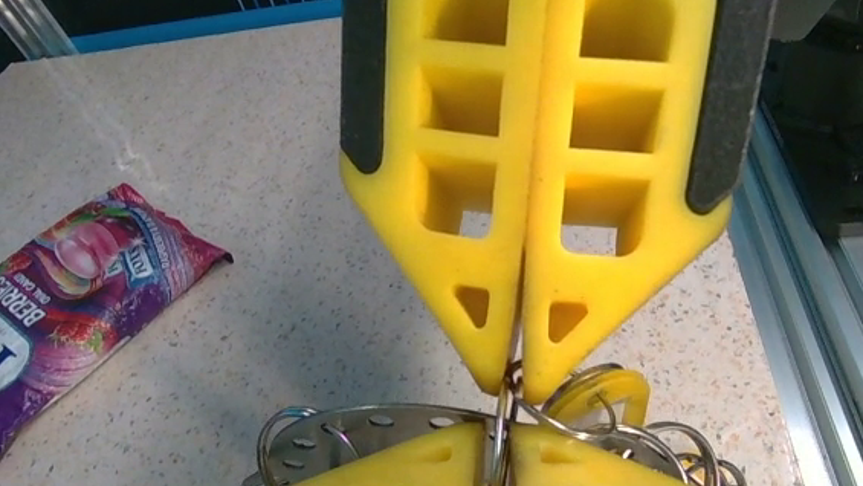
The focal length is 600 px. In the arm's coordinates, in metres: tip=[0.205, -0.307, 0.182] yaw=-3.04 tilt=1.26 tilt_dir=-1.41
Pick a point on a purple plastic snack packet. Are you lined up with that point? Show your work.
Purple plastic snack packet: pixel (98, 275)
Where the gripper would land if lowered vertically: (495, 456)
Gap right in the picture ≈ -0.265 m
Gap up in the picture ≈ 0.187 m
Picture right, in the arm's axes = (cos(yaw), sin(yaw)) = (cos(-3.04), sin(-3.04)) = (-0.995, -0.101)
Picture up, in the arm's axes = (-sin(yaw), cos(yaw)) = (0.101, -0.995)
Move = gap right * picture right + gap up * picture up = -0.265 * (-0.995, -0.101) + 0.187 * (0.101, -0.995) = (0.283, -0.159) m
Goal = tip + move = (0.205, -0.307) + (0.283, -0.159) = (0.488, -0.466) m
Length of the move = sqrt(0.283^2 + (-0.159)^2) = 0.325 m
Lined up (within 0.02 m)? 0.325 >= 0.02, so no
